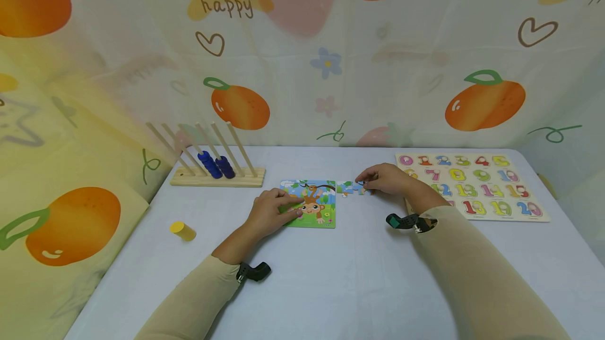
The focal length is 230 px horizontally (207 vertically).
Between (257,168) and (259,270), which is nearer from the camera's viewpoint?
(259,270)

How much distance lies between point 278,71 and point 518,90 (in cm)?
53.8

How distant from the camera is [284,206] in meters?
0.578

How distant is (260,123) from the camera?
0.649m

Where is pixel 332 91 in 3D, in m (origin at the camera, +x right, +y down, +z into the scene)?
(0.058, -0.207, 0.543)

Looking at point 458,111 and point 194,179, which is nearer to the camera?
point 458,111

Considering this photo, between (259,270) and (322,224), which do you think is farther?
(322,224)

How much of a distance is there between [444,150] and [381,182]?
11.01 inches

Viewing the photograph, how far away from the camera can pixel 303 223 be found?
53.9 centimetres

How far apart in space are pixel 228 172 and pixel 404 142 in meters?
0.519

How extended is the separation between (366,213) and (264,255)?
25.8 centimetres

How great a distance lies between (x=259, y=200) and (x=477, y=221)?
49.8 centimetres

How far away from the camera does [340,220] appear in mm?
539

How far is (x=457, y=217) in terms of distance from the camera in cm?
39.0

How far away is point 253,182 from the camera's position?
62.4 cm

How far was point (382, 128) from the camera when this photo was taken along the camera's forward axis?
2.122 feet

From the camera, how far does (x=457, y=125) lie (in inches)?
24.17

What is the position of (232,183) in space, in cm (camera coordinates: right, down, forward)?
(-20.7, 4.1, 62.7)

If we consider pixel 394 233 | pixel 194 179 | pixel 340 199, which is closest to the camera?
pixel 394 233

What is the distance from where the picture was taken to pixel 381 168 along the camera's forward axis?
54.5 centimetres

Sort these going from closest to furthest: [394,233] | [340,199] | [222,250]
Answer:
[222,250], [394,233], [340,199]

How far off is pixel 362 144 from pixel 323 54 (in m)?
0.325

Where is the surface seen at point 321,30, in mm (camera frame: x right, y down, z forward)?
(25, -293, 431)
